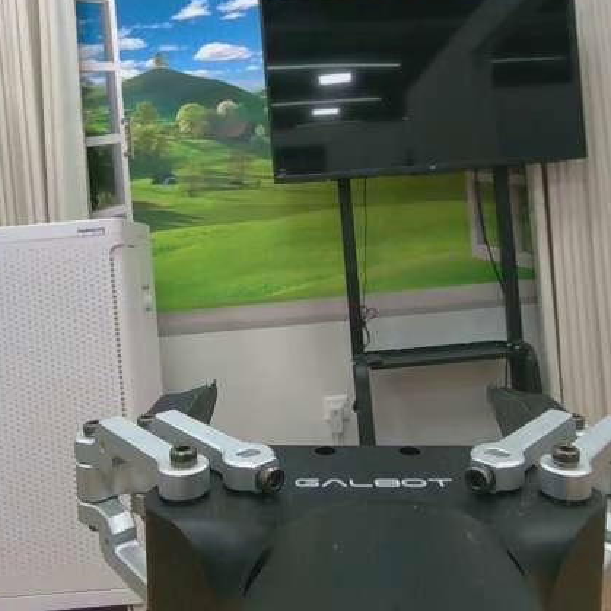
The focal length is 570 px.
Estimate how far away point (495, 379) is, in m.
1.945
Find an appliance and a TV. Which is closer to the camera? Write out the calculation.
Appliance: at (28, 406), depth ≈ 144.2 cm
TV: at (423, 73), depth ≈ 170.2 cm
Compare the depths: 144.2 < 170.2
Closer to the camera: appliance
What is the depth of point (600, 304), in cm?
180.1
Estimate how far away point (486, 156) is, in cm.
171.2
